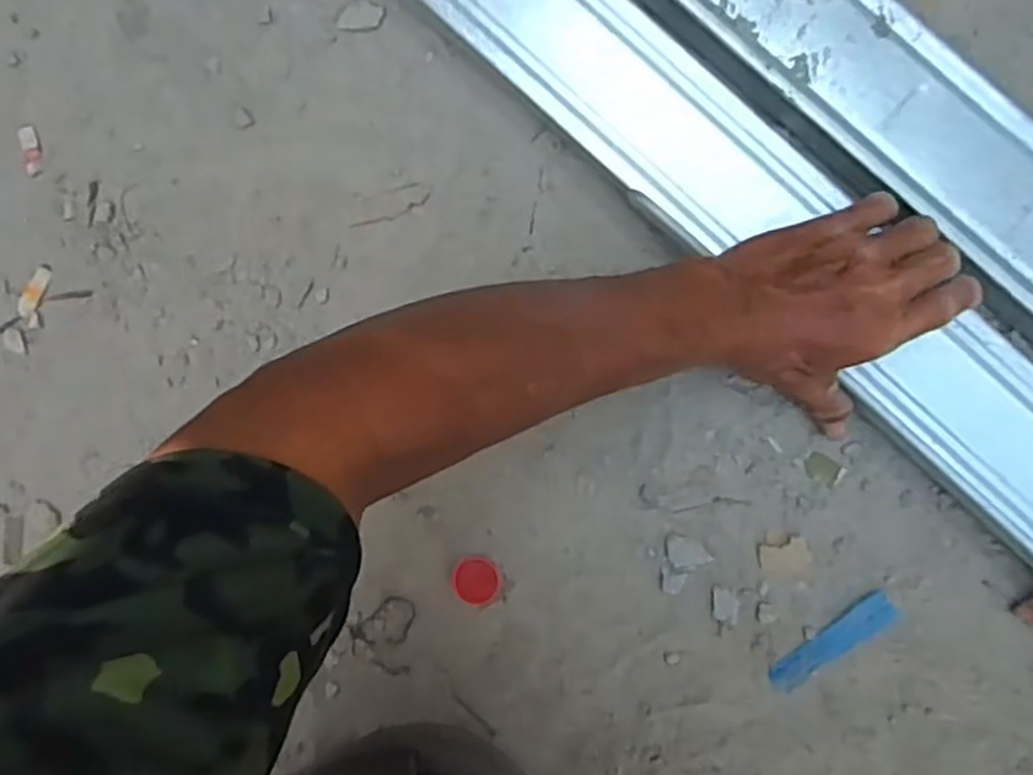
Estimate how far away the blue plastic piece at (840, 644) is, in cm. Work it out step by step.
Edges: (771, 682), (891, 602)
Real span ≈ 9.2 cm
Span in the image = √((891 - 771)² + (682 - 602)²) = 144 px
Focal length ≈ 780 px
Depth = focal length · real span / span in the image = 780 · 9.2 / 144 = 49.8 cm
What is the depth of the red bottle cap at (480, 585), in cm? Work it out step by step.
Edges: (451, 580), (503, 580)
Real span ≈ 3.4 cm
Span in the image = 503 - 451 = 52 px
Depth = focal length · real span / span in the image = 780 · 3.4 / 52 = 51.0 cm
